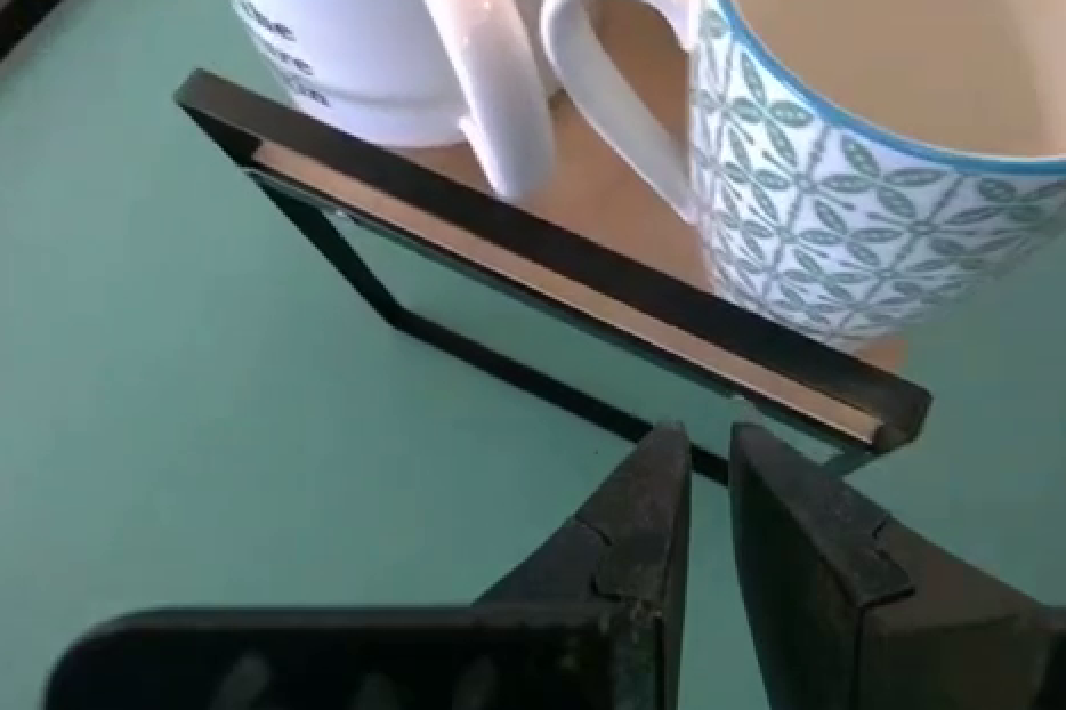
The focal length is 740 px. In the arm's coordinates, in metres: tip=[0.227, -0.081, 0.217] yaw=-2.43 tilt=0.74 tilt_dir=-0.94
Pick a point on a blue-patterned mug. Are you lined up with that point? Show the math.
Blue-patterned mug: at (934, 113)
Where the gripper would land, going straight down: (629, 566)
Gap right in the picture ≈ 0.055 m
Gap up in the picture ≈ 0.077 m
Picture right, in the arm's axes = (cos(yaw), sin(yaw)) = (cos(-2.43), sin(-2.43)) = (-0.757, -0.653)
Picture up, in the arm's axes = (-sin(yaw), cos(yaw)) = (0.653, -0.757)
Move = gap right * picture right + gap up * picture up = 0.055 * (-0.757, -0.653) + 0.077 * (0.653, -0.757) = (0.009, -0.094) m
New position = tip + move = (0.227, -0.081) + (0.009, -0.094) = (0.236, -0.175) m
Length of the move = sqrt(0.009^2 + (-0.094)^2) = 0.094 m
Lined up (within 0.02 m)? 0.094 >= 0.02, so no
